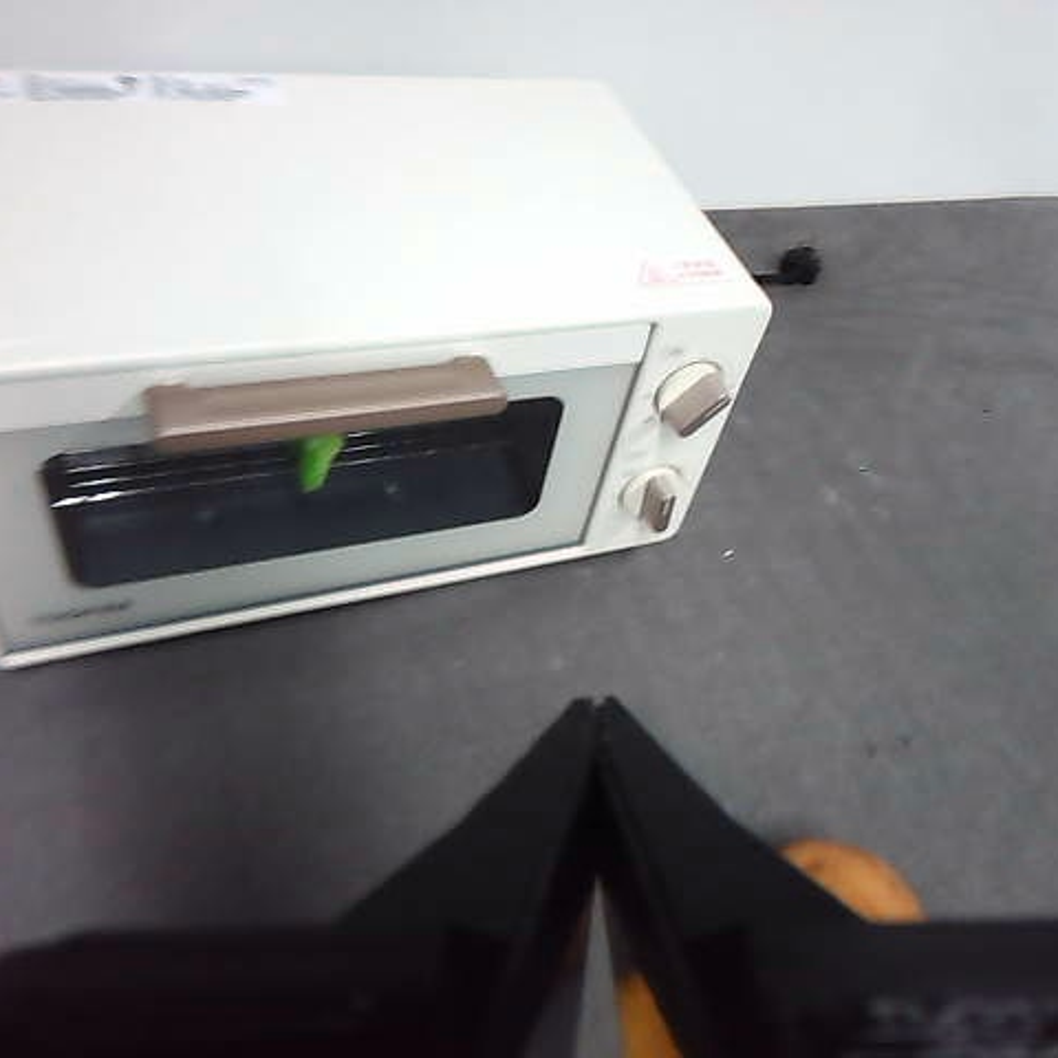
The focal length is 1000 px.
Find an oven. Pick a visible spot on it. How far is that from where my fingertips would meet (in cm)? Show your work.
Where the fingertips would meet: pixel (602, 770), depth ≈ 12.3 cm
Oven: pixel (311, 221), depth ≈ 43.7 cm
Forward = object depth - fingertip depth = 43.7 - 12.3 = 31.4 cm
Right of the fingertips ≈ -12.4 cm
Down from the fingertips ≈ -16.4 cm
Straight-line distance = √(forward² + right² + down²) = √(31.4² + (-12.4)² + (-16.4)²) = 37.5 cm
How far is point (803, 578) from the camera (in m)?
0.648
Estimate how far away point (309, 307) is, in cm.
39.9
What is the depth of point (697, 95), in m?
0.833
